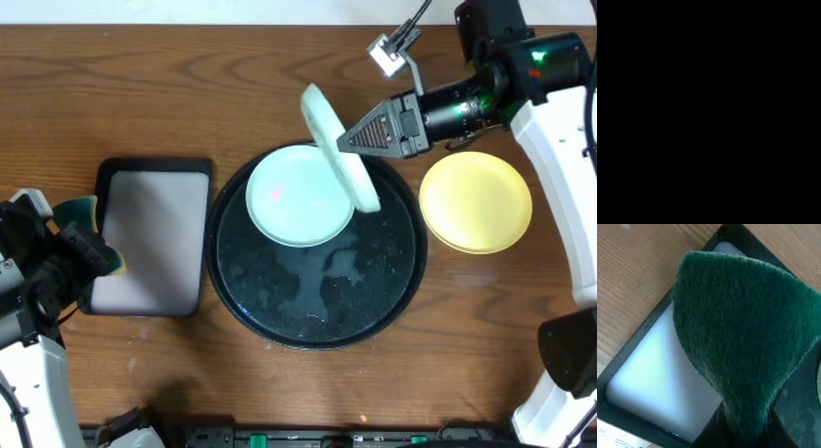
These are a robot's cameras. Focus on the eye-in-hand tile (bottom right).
pixel (x=690, y=399)/the green scouring sponge at (x=749, y=330) closer to camera ... The green scouring sponge at (x=749, y=330)
distant one of pixel (x=803, y=439), pixel (x=769, y=308) ... Pixel (x=803, y=439)
pixel (x=703, y=262) depth from viewpoint ... 2.6 inches
distance camera to pixel (x=658, y=287) ... 10.4 inches
